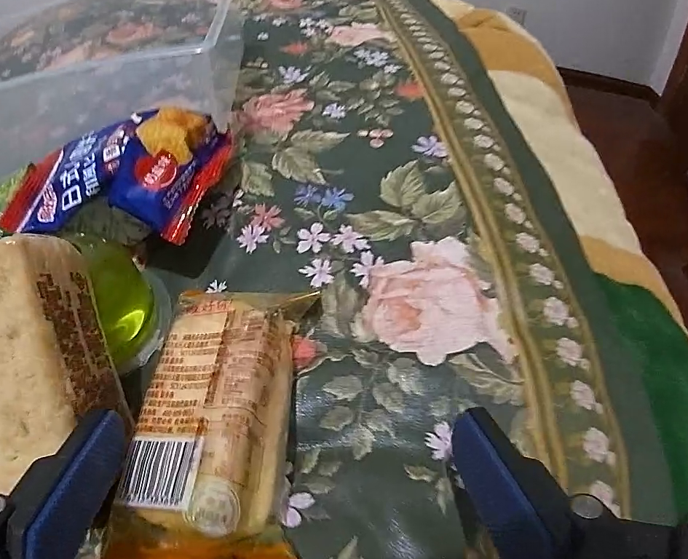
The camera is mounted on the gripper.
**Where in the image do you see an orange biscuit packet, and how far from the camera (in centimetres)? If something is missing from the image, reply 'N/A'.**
(219,397), 11.4 cm

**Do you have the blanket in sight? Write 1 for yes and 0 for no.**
1

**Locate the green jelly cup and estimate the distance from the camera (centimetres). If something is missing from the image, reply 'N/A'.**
(121,301), 14.8 cm

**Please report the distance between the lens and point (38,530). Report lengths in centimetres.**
About 5.6 cm

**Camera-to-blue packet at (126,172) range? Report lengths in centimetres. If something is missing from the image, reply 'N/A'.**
About 15.4 cm

